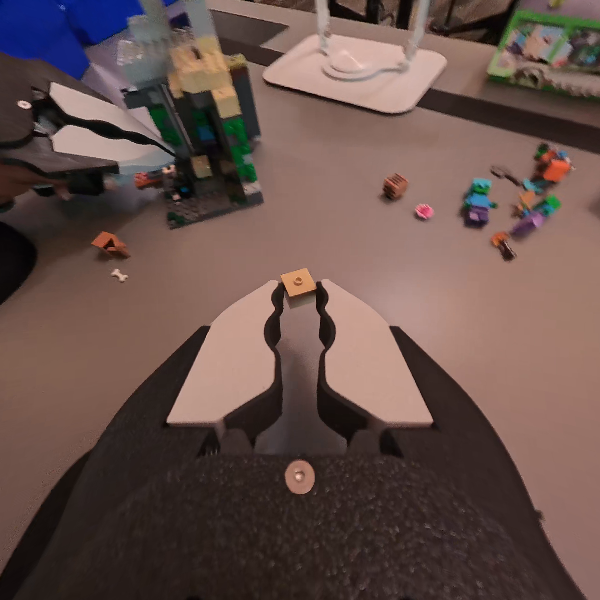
<question>whats closer to the camera point (343,348) or point (512,257)</question>
<answer>Point (343,348).</answer>
<question>Need depth of point (237,57) from the camera. (in cm) Round it.</question>
<answer>Roughly 22 cm.</answer>
<question>Which would the camera see as farther away: point (205,431) or point (313,61)?</question>
<answer>Point (313,61).</answer>
<question>Please estimate how far point (313,61) lies from point (246,244). (in cm) Round it.</question>
<answer>Roughly 34 cm.</answer>
<question>Not the pixel distance, the real one: how far is point (512,257) from point (343,348) in cm? Round it.</question>
<answer>Roughly 20 cm.</answer>
<question>closer to camera: point (246,244) or point (518,130)?</question>
<answer>Point (246,244).</answer>
<question>What distance is there between point (518,130) and point (237,57) in cm? Round it.</question>
<answer>Roughly 30 cm.</answer>
